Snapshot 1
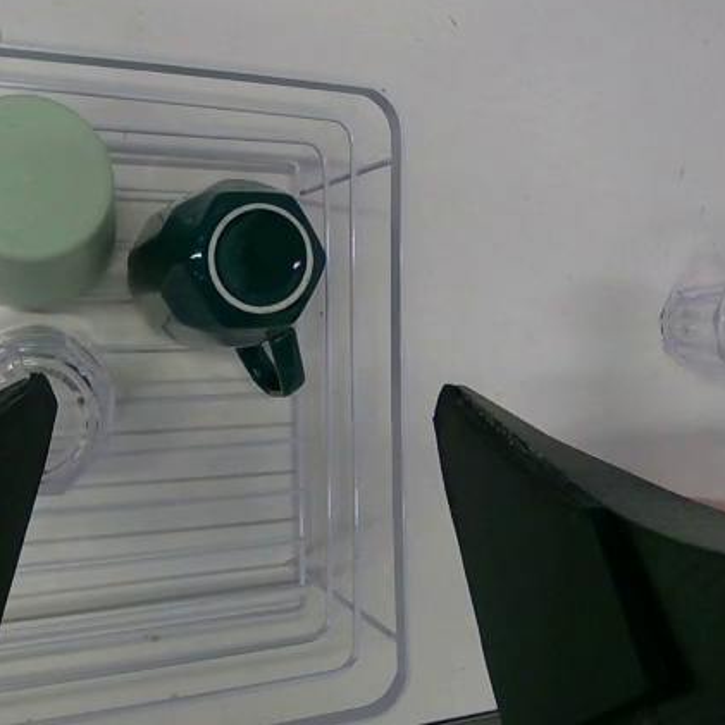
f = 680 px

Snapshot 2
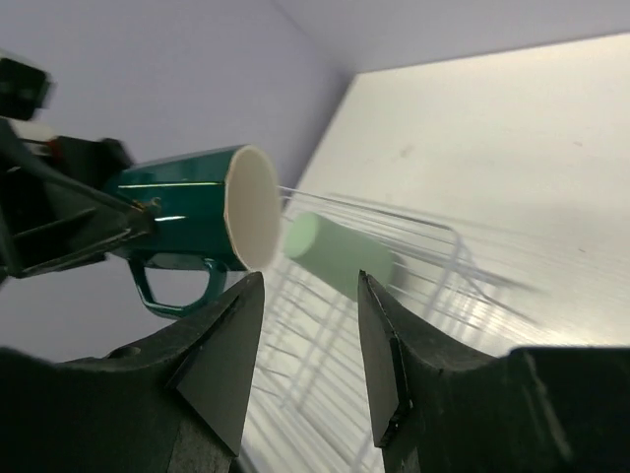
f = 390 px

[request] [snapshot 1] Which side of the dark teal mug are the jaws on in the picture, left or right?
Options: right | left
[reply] right
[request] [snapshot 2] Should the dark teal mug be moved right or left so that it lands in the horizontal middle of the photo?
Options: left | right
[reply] right
